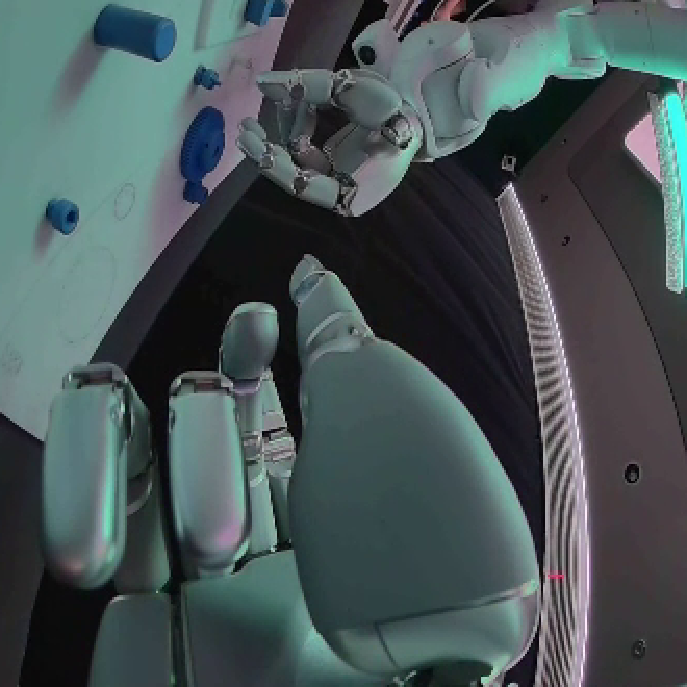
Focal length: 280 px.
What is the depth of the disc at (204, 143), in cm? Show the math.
Actual size: about 5.7 cm
Edges: (190, 180), (218, 111)
Size in the image = sqrt((218 - 190)^2 + (180 - 111)^2) = 74 px
Distance = focal length * actual size / size in the image = 280 * 5.7 / 74 = 21.6 cm
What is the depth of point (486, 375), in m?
1.106
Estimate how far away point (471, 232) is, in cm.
162.4
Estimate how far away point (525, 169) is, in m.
2.232
